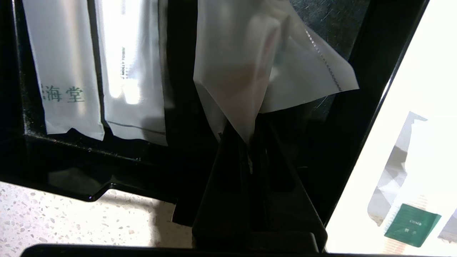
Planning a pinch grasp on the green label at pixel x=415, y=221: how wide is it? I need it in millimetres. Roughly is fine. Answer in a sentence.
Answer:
Measured across, the green label at pixel x=415, y=221 comes to 28 mm.
